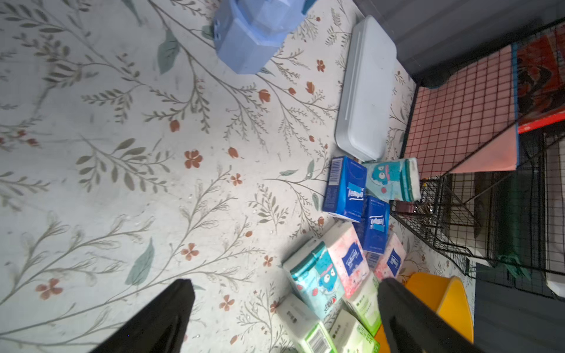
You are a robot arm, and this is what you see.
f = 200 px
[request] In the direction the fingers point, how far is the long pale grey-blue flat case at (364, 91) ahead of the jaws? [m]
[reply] About 0.242 metres, forward only.
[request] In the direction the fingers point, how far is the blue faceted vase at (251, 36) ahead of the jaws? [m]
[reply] About 0.135 metres, forward only.
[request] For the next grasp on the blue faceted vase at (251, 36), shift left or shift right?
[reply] Left for the blue faceted vase at (251, 36).
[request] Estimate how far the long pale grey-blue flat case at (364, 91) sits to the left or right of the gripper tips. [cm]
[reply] Maybe 11.9 centimetres right.
